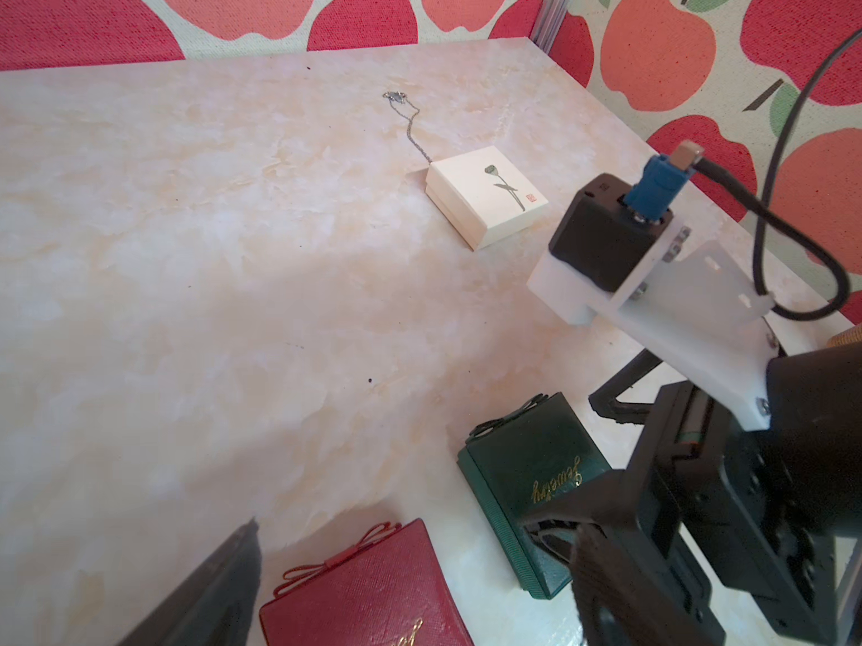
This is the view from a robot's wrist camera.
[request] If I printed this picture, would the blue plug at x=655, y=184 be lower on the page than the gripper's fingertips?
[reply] No.
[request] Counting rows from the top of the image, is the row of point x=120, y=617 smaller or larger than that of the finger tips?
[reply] The row number is larger for point x=120, y=617.
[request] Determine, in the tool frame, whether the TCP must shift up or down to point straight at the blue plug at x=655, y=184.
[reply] The gripper should go up.
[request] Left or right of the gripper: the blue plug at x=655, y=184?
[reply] For the blue plug at x=655, y=184, it's right.
